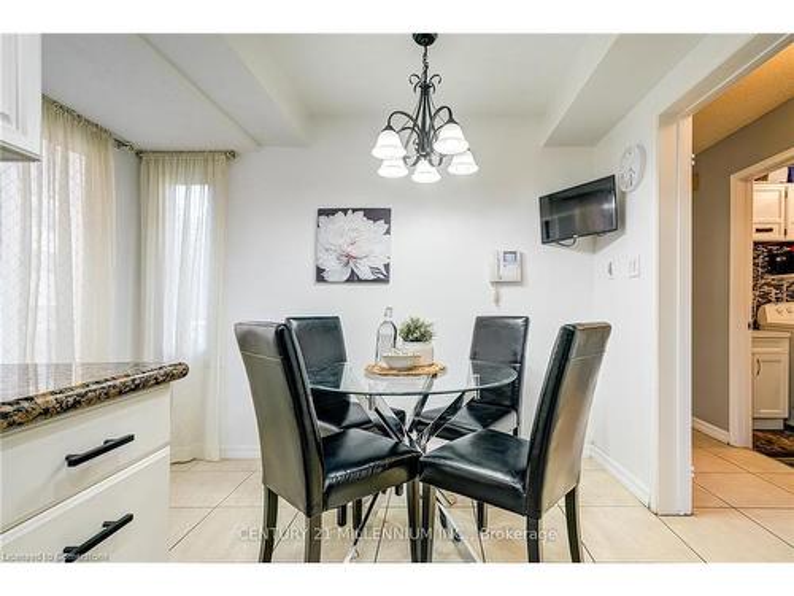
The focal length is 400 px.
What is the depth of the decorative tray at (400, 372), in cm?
192.8
